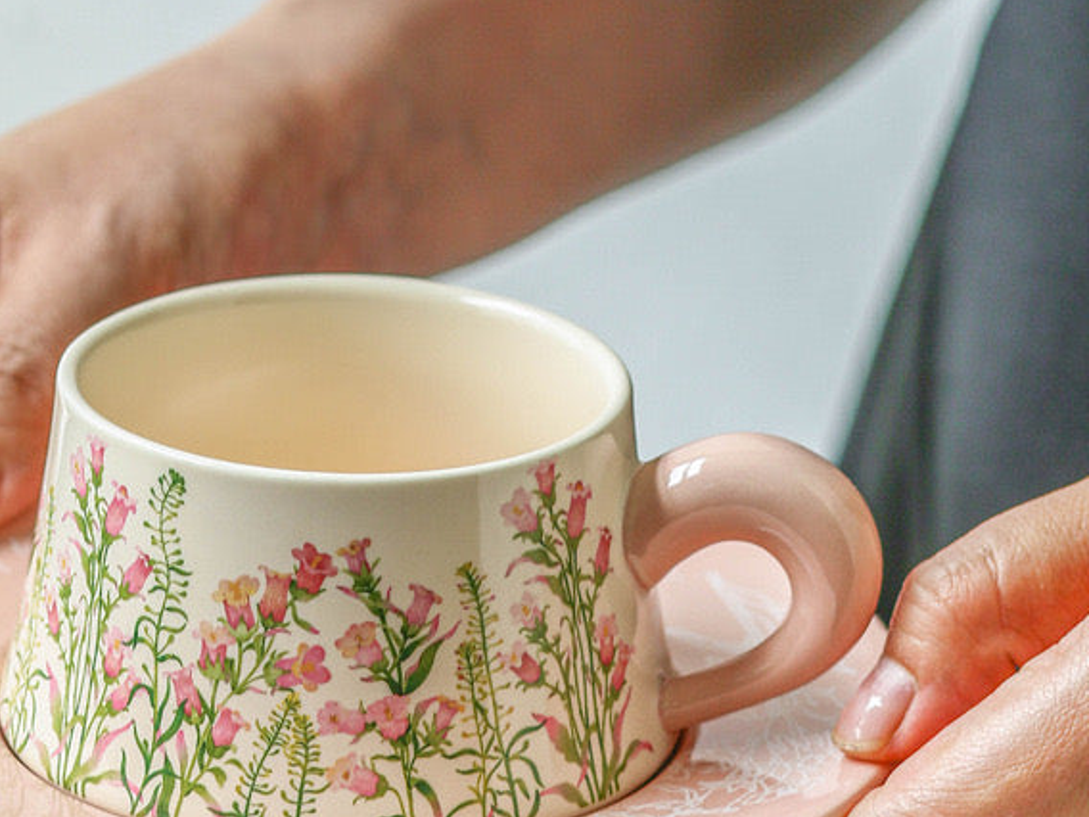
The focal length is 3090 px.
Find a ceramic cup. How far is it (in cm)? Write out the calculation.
Location: (382, 568)
Edges: (29, 576), (873, 560)
Apparent span = sqrt((873 - 29)^2 + (576 - 560)^2) = 844 px
Real span ≈ 12.2 cm
Depth = focal length * real span / apparent span = 3090 * 12.2 / 844 = 44.7 cm
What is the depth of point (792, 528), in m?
0.44
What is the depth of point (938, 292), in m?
0.62
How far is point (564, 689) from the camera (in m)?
0.45
